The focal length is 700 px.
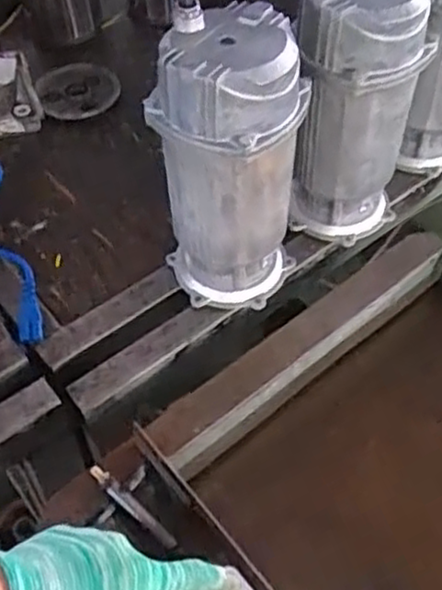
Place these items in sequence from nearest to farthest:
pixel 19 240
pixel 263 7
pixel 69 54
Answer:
pixel 263 7 → pixel 19 240 → pixel 69 54

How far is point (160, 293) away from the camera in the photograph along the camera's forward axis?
2.581 ft

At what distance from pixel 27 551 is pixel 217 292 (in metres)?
0.38

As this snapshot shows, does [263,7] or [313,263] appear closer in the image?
[263,7]

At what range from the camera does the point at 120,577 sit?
0.43 m

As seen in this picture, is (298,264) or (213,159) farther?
(298,264)

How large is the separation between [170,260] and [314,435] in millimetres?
258

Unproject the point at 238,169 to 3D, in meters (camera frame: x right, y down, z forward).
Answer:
(0.015, -0.109, 0.604)

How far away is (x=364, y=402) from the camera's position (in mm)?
832

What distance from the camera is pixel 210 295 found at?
2.512 ft

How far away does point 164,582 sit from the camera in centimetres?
44.8

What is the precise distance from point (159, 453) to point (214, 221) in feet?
0.72

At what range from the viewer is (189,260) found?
2.636 ft

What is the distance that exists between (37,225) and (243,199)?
33.6 cm

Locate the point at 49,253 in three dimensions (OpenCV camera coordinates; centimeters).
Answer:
(-21.1, -5.1, 85.9)

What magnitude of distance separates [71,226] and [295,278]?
28.5 centimetres

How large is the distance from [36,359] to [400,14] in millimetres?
490

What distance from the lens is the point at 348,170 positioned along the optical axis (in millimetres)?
741

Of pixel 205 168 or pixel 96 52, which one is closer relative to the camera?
pixel 205 168

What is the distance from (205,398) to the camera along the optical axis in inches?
28.03

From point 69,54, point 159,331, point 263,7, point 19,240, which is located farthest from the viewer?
point 69,54

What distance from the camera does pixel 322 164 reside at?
2.435 ft

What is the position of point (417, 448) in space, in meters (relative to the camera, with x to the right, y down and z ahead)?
(0.224, 0.173, 0.815)
